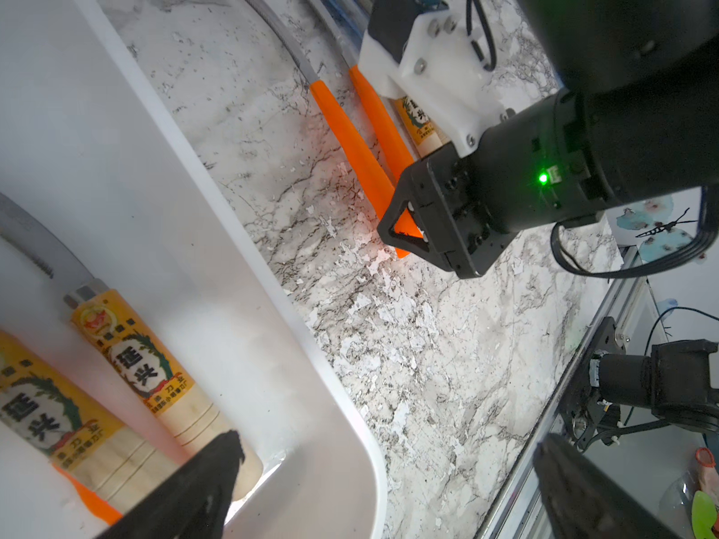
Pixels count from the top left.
Distance from camera: which is greater, the spot at pixel (692,379) or the spot at pixel (502,73)?
The spot at pixel (502,73).
In this picture, how far from the camera is the spot at pixel (306,87)?
Approximately 10.2 inches.
Length of the straight line joining the spot at pixel (502,73) and the spot at pixel (692,379)?
Approximately 16.4 inches.
Depth difference? the spot at pixel (612,354) vs. the spot at pixel (291,76).
Approximately 5.6 inches.
Can you measure the spot at pixel (673,330) to the spot at pixel (291,76)?
Approximately 32.2 inches.
How far back from the lens is the spot at pixel (150,512)?
Approximately 2.6 inches.
Camera distance of the spot at pixel (673,330)?
Approximately 22.6 inches.
Let me check the distance from the spot at pixel (150,512) to the spot at pixel (612,354).
Approximately 20.5 inches.
